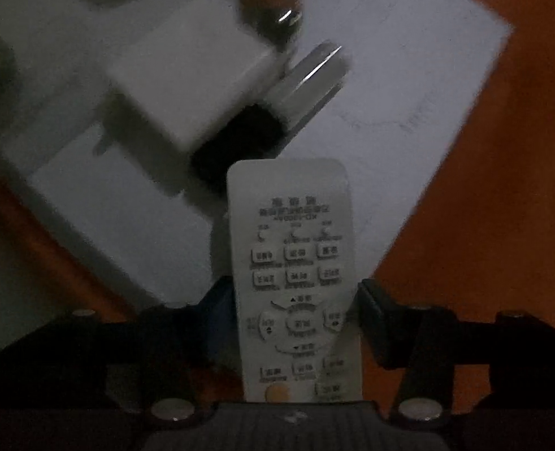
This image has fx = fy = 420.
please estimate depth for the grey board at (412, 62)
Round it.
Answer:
0.21 m
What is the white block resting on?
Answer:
A flat, pale board or sheet
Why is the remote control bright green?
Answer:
It isn't; it's white or pale grey.
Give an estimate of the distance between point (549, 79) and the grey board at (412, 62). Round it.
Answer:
0.13 m
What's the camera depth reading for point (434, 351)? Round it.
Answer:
0.08 m
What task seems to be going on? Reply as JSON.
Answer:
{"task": "gripping a remote control"}
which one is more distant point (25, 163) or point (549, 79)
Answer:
point (549, 79)
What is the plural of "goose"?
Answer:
Geese
